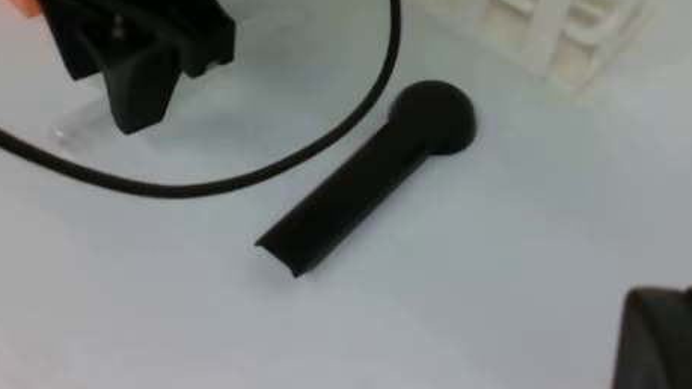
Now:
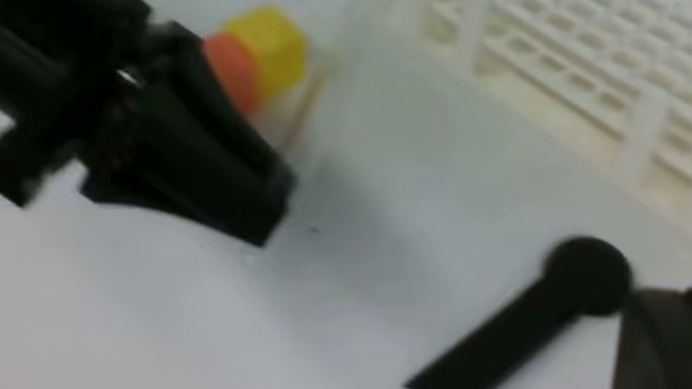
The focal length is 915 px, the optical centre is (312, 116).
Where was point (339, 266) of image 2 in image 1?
[188, 135]
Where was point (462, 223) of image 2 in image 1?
[310, 82]
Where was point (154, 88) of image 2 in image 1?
moved
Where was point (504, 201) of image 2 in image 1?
[351, 56]
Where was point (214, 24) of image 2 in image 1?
out of view
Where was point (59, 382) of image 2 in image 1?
out of view
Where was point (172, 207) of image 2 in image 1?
moved
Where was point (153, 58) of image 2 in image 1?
moved
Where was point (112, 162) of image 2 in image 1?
moved
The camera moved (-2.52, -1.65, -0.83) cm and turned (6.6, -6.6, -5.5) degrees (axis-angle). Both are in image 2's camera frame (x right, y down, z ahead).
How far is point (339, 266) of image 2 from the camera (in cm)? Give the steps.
Same point in image 1: (188, 135)
Lens distortion: small
With the camera's turn undone = (188, 135) rotated by (-6.6, 6.6, 5.5) degrees = (287, 234)
Disparity in x = 287 - 339 = -52 px
Pixels from centre = 287 - 312 = -25 px
Depth = (focal length * move right - pixels from centre * move ahead) / disparity = (915 * (-2.52) - (-25) * (-0.83)) / (-52) = (-2305.8 - 20.75) / (-52) = -2326.55 / (-52) = 44.7 cm
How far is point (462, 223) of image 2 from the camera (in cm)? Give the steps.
Same point in image 1: (310, 82)
Lens distortion: small
With the camera's turn undone = (310, 82) rotated by (-6.6, 6.6, 5.5) degrees = (414, 193)
Disparity in x = 414 - 462 = -48 px
Pixels from centre = 414 - 312 = 102 px
Depth = (focal length * move right - pixels from centre * move ahead) / disparity = (915 * (-2.52) - 102 * (-0.83)) / (-48) = (-2305.8 - (-84.66)) / (-48) = -2221.14 / (-48) = 46.3 cm
